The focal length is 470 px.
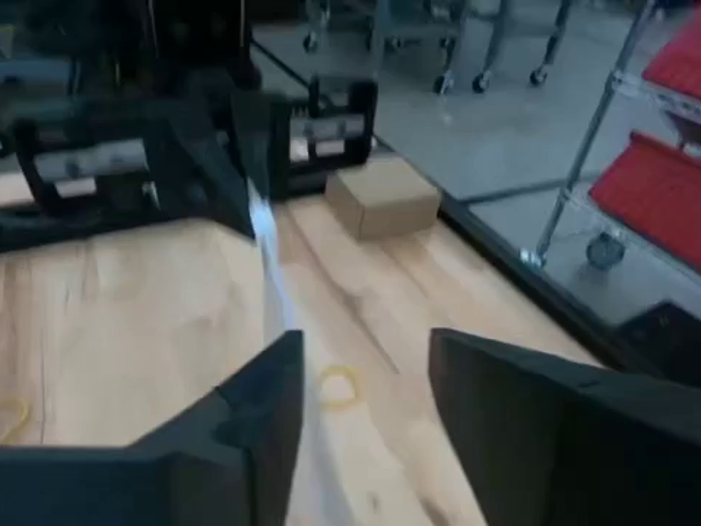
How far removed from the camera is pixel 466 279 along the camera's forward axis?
52.8cm

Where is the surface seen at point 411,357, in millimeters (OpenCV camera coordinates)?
(54, 85, 432)

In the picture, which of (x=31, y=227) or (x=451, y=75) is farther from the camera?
(x=451, y=75)

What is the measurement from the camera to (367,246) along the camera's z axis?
559mm

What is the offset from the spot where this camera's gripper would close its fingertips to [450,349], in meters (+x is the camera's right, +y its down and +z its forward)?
(0.015, -0.002, -0.017)

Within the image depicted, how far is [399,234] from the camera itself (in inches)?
22.84

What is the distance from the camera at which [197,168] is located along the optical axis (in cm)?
20.7

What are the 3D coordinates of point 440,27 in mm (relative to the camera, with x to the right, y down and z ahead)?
(595, -1575, 3192)

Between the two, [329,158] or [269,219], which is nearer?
[269,219]

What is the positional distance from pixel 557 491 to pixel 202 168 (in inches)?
7.36

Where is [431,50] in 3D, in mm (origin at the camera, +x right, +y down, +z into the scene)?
(676, -1788, 4022)

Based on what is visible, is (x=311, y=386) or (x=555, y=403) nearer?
(x=555, y=403)

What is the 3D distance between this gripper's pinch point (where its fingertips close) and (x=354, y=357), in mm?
322

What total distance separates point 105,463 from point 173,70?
0.245 meters

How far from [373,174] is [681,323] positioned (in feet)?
1.735

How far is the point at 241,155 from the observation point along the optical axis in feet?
0.695

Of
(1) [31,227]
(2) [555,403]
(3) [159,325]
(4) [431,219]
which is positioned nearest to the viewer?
(2) [555,403]

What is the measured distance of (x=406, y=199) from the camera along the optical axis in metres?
0.558

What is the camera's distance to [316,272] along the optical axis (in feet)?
1.677

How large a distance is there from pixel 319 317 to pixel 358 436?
129 millimetres

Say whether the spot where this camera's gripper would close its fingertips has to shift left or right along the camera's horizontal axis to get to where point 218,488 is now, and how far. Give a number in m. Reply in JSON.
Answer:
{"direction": "left", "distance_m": 0.019}

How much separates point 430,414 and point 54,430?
289mm

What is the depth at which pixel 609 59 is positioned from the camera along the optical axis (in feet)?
13.739

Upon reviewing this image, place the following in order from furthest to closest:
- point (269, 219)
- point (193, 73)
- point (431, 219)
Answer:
point (431, 219)
point (193, 73)
point (269, 219)

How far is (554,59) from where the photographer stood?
3.909 meters

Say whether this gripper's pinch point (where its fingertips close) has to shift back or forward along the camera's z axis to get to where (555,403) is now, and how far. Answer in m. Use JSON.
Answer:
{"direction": "back", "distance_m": 0.044}

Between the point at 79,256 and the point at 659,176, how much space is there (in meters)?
1.360
